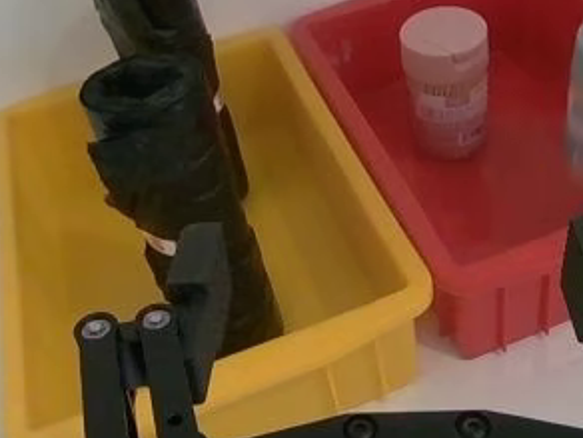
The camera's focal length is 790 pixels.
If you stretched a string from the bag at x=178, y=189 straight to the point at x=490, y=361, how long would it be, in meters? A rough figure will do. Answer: That's roughly 0.18 m.
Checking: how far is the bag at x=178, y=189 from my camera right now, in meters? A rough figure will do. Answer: Around 0.31 m.
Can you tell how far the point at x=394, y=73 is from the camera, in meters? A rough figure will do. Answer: Approximately 0.53 m.
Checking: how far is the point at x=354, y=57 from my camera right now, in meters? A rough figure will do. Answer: The camera is 0.51 m from the point at x=354, y=57.
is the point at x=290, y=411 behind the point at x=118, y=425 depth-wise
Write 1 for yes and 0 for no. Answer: 1
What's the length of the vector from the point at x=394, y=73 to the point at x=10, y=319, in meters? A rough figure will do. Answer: About 0.29 m.
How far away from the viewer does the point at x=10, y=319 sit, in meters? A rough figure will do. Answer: It's roughly 0.36 m from the lens.
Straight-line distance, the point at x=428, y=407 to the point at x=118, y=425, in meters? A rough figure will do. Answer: Approximately 0.25 m.
